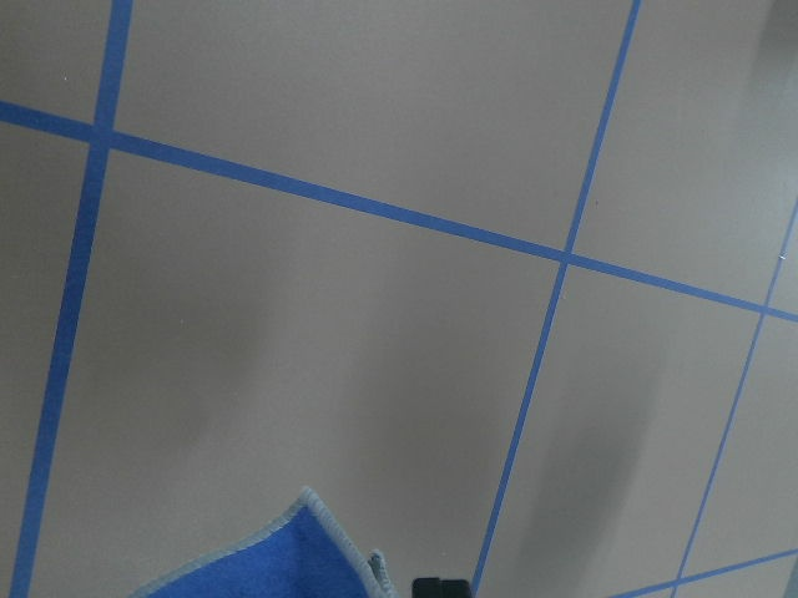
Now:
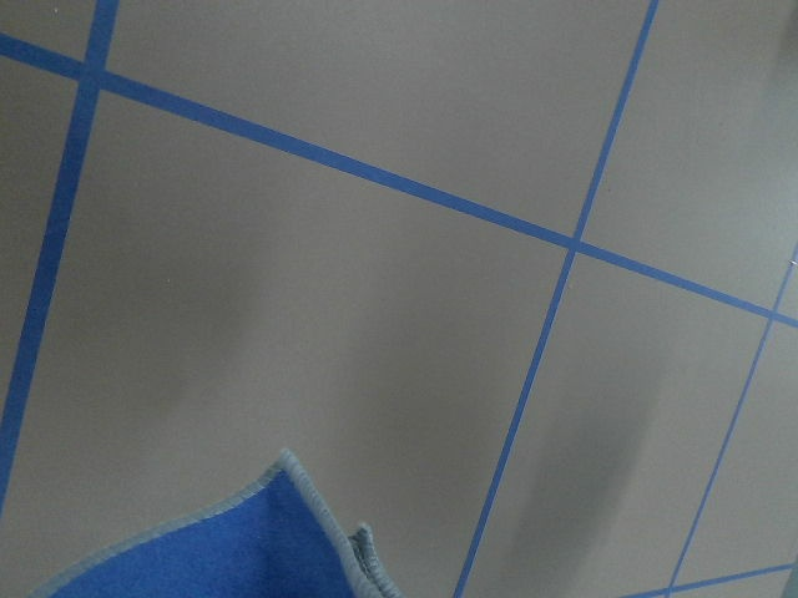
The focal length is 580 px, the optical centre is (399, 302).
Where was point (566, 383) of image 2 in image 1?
[566, 389]
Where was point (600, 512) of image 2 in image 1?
[605, 511]
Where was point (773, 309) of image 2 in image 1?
[765, 304]
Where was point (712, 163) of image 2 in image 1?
[697, 169]
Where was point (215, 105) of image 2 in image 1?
[217, 154]
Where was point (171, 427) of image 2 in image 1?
[190, 459]
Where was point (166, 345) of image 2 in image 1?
[182, 382]
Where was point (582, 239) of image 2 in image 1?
[574, 252]
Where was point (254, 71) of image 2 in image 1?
[253, 120]
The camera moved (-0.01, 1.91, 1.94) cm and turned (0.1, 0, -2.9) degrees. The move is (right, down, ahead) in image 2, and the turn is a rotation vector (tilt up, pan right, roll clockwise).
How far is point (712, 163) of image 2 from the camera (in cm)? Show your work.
Same point in image 1: (697, 169)
Lens distortion: small
Corrected for the turn = (697, 169) rotated by (-0.1, 0, 2.9) degrees = (703, 185)
Shift in y = 185 - 163 = 22 px
Pixels from centre = 185 - 302 = -117 px
Depth = (focal length * move down - pixels from centre * move ahead) / shift = (580 * 1.91 - (-117) * 1.94) / 22 = (1107.8 - (-226.98)) / 22 = 1334.78 / 22 = 60.7 cm
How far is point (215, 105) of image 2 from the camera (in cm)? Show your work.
Same point in image 1: (217, 154)
Lens distortion: small
Corrected for the turn = (217, 154) rotated by (-0.1, 0, 2.9) degrees = (225, 146)
Shift in y = 146 - 105 = 41 px
Pixels from centre = 146 - 302 = -156 px
Depth = (focal length * move down - pixels from centre * move ahead) / shift = (580 * 1.91 - (-156) * 1.94) / 41 = (1107.8 - (-302.64)) / 41 = 1410.44 / 41 = 34.4 cm
